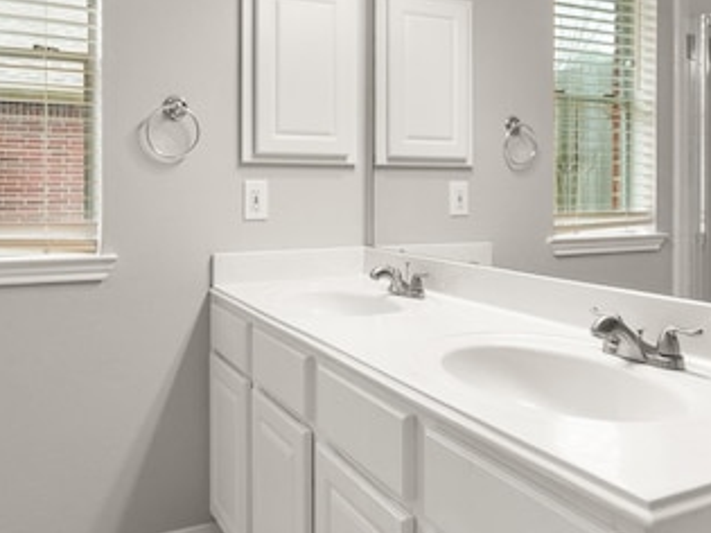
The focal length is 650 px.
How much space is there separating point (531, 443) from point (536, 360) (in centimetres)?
54

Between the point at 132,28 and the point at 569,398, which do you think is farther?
the point at 132,28

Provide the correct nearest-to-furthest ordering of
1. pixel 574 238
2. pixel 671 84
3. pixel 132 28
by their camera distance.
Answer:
pixel 671 84, pixel 574 238, pixel 132 28

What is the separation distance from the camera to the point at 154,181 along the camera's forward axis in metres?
1.90

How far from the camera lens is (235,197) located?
6.65ft

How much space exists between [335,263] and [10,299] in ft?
3.22

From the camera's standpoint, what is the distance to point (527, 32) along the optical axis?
5.19ft

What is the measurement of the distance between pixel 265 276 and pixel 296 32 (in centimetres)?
79

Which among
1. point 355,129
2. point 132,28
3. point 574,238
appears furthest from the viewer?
point 355,129

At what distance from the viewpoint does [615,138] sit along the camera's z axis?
142 centimetres

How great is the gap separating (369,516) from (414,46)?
1345 mm

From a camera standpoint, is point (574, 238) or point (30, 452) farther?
point (30, 452)

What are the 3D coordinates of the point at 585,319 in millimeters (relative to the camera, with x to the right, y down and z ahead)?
(492, 105, 1469)

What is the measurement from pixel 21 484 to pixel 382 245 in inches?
49.7

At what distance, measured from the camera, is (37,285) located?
1.80 metres

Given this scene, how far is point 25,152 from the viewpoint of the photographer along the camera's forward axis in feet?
5.75

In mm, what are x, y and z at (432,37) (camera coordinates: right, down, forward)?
(227, -687, 1897)

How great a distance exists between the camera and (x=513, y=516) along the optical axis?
88cm

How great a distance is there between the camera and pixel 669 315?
1.29 meters

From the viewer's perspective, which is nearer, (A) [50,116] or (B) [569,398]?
(B) [569,398]

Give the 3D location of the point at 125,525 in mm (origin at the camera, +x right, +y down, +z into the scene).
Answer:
(-685, 749, 2008)

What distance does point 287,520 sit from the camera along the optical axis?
1.53 meters

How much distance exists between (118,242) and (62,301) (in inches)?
8.8
